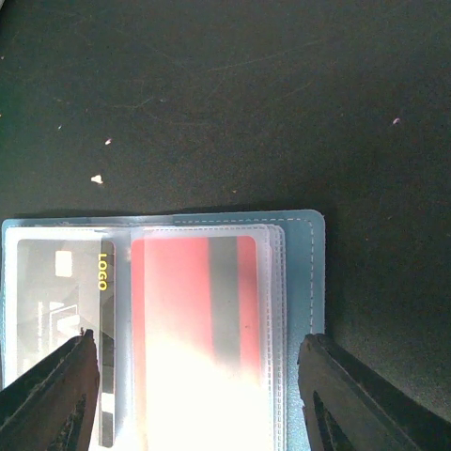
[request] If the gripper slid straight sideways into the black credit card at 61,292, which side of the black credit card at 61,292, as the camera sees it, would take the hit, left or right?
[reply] right
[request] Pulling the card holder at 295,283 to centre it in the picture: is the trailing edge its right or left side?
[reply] right
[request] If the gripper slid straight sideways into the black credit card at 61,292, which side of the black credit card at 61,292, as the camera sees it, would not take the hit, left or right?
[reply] left
